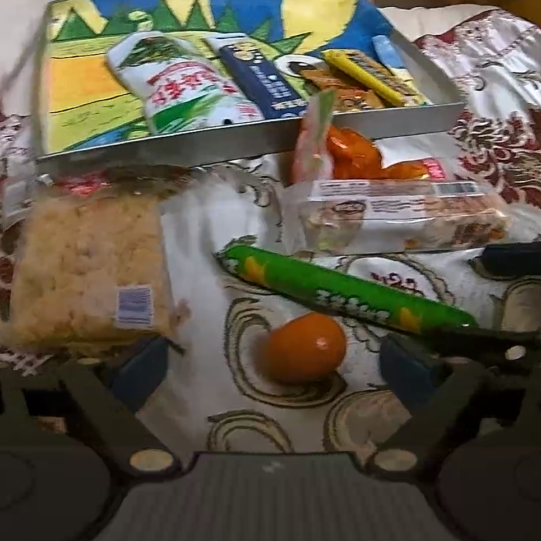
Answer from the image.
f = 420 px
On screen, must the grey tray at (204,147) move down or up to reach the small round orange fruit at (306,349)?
down
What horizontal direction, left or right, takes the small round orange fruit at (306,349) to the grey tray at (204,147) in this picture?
left
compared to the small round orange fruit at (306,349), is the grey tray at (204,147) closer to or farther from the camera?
farther
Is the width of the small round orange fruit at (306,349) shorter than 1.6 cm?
nope
